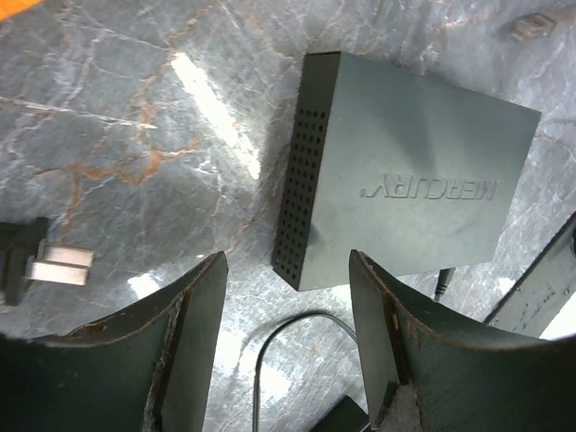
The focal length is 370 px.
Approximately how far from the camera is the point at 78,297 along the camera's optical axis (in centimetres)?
13.8

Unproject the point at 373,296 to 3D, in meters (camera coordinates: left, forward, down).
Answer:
(-0.026, 0.110, 0.024)

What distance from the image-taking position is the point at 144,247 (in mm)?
145

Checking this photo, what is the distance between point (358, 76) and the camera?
0.141 m

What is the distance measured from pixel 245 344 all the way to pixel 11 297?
0.364 feet

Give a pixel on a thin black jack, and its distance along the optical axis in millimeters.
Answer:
[441, 284], 260 millimeters

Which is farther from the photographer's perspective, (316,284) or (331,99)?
(316,284)

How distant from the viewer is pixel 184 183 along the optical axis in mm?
144

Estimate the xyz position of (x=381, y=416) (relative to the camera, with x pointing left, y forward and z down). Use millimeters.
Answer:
(-25, 97, 54)

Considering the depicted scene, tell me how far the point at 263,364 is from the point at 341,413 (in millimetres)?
82

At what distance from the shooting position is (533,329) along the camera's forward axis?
0.387 m

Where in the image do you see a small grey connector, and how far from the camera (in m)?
(532, 26), 0.226 m

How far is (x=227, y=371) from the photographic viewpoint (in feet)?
0.617

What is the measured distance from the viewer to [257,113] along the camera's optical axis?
150 mm

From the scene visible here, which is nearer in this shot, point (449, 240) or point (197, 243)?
point (197, 243)

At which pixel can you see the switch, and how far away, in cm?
[416,177], 17.8 cm

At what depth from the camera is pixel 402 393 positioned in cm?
7.9

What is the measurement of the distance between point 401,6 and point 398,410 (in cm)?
17.0

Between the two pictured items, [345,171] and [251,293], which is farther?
[251,293]

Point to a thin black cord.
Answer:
(260, 357)

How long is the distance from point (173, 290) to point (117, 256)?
0.164 feet
